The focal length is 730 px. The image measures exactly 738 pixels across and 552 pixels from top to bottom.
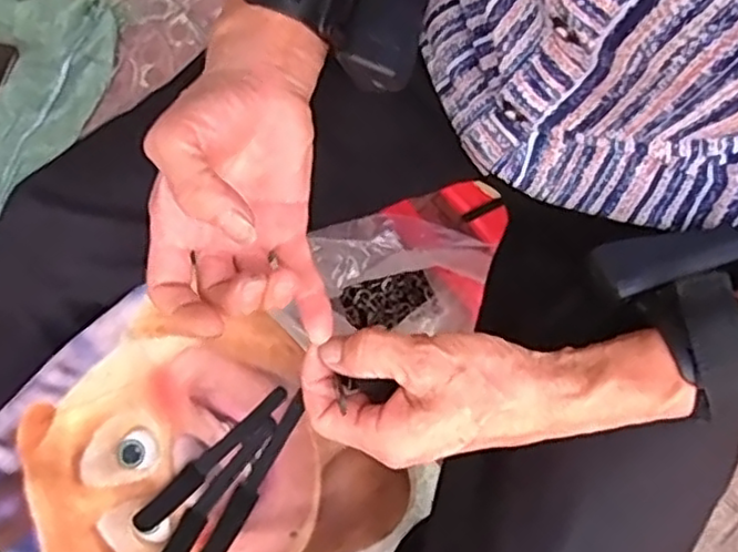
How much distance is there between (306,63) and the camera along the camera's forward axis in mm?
353

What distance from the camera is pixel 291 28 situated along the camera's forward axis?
1.114 feet

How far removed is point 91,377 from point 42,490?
0.275 feet

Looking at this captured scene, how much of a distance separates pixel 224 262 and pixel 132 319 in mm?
213

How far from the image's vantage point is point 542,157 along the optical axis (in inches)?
14.44

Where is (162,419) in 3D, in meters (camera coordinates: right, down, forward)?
(-0.150, 0.104, 0.529)

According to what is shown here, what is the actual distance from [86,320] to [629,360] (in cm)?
39.1

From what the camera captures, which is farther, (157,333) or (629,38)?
(157,333)

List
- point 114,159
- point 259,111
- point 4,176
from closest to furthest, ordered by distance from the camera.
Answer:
1. point 259,111
2. point 114,159
3. point 4,176

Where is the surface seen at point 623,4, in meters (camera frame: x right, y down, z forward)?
(0.085, -0.091, 0.241)

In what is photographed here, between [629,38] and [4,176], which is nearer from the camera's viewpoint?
[629,38]

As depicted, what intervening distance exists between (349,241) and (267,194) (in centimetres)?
11.6

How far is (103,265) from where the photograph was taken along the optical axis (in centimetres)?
52.4

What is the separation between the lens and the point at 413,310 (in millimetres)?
747

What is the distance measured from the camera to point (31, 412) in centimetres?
52.0

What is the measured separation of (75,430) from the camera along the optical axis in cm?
52.7

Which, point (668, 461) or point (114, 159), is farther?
point (114, 159)

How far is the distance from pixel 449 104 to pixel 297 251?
11.6 centimetres

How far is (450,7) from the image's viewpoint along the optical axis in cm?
36.7

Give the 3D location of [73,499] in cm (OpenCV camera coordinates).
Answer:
(-21.0, 15.8, 51.9)

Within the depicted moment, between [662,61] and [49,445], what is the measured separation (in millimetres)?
473

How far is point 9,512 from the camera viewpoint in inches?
20.43

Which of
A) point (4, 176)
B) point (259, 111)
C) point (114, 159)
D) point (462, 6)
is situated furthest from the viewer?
point (4, 176)
